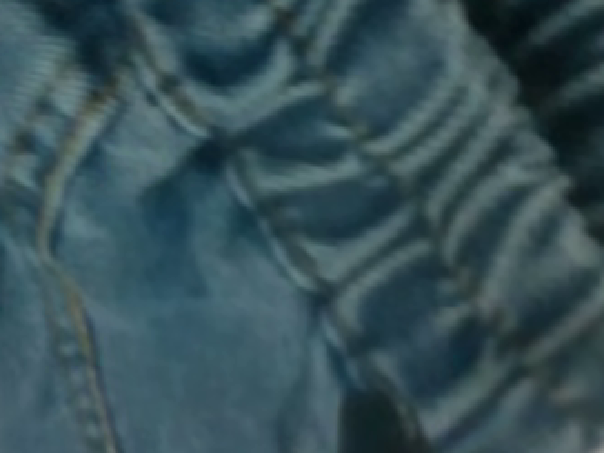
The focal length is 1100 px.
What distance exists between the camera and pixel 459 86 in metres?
0.139

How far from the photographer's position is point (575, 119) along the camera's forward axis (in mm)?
142

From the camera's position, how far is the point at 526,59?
0.144 metres

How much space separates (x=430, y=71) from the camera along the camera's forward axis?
0.140 metres

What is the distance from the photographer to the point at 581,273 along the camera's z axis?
0.454 feet

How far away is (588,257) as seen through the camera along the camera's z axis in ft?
0.453

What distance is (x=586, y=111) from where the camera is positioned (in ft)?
0.465

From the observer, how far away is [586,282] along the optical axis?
0.138 m
